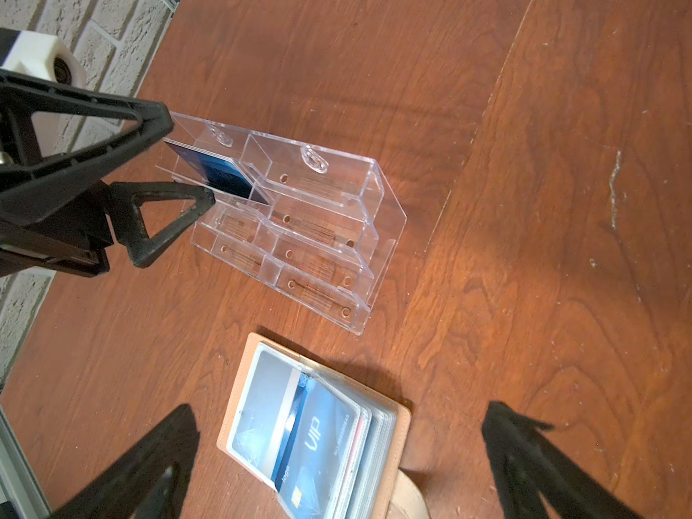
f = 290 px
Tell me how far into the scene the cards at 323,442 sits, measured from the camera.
Looks like 21.4 cm.
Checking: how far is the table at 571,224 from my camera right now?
It's about 20.2 cm away.
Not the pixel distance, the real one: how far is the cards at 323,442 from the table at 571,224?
It's about 22.6 cm.
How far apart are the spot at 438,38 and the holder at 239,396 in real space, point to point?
Looks like 36.1 cm.
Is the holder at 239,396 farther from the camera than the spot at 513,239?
Yes
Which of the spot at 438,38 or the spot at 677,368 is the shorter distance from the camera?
The spot at 677,368 sits closer.
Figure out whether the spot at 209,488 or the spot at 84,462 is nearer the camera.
That's the spot at 209,488.
